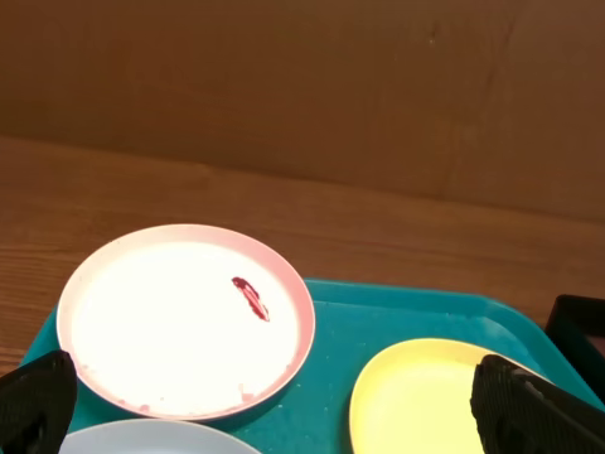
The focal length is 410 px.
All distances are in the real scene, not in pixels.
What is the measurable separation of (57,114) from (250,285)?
1.483 feet

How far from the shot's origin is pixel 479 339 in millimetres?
376

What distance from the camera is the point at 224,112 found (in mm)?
575

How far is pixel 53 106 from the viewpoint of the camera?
1.894 feet

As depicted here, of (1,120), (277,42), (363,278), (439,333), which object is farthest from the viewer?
(1,120)

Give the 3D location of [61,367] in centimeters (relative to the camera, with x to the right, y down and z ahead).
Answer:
(-5.3, 3.1, 8.6)

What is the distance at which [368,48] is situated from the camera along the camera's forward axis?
0.53 metres

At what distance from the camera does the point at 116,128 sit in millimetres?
590

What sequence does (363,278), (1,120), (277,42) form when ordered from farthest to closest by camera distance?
(1,120) > (277,42) > (363,278)

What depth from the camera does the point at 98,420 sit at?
9.37 inches

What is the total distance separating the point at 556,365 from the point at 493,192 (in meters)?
0.37

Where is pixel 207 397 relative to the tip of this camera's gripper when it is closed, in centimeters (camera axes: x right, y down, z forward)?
(-5.5, 7.8, 16.8)

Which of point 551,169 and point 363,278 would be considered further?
point 551,169

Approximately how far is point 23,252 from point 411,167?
51.3 centimetres

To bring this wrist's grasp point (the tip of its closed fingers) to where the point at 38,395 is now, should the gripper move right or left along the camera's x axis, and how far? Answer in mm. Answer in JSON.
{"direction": "left", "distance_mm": 45}

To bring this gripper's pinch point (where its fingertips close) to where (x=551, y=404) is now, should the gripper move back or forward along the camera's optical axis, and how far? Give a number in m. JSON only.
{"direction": "back", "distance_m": 0.021}

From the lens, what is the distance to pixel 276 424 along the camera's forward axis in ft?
0.86

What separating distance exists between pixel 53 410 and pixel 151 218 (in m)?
0.39

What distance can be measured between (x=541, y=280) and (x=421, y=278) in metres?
0.16

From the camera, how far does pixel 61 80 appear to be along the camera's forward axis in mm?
557

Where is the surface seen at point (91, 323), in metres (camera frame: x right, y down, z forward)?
(-0.151, 0.069, 0.281)

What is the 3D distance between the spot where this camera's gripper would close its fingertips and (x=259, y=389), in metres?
0.20

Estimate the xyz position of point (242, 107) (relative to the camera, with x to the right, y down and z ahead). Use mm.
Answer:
(-85, -167, 571)

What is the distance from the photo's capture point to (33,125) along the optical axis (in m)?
0.59

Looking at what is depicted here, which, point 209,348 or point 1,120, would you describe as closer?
point 209,348

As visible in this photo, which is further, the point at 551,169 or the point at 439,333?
the point at 551,169

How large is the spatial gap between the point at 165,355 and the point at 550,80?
0.59m
